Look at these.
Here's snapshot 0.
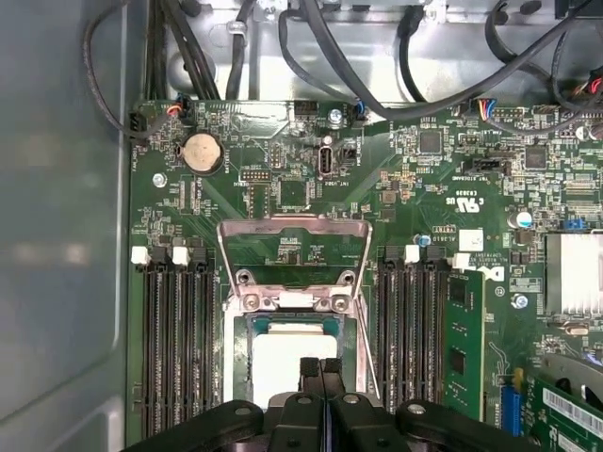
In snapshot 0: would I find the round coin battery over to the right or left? Left
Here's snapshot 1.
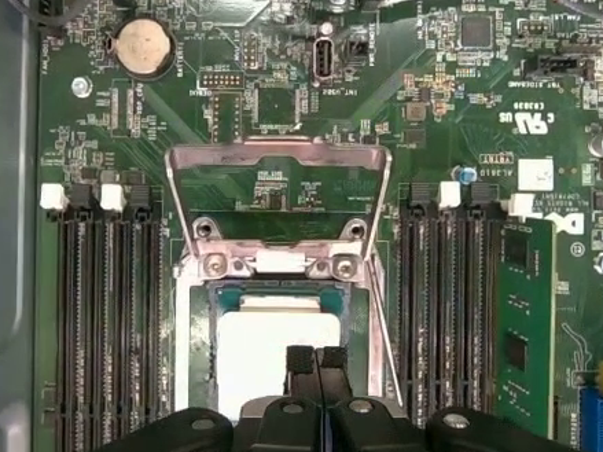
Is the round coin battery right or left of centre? Left
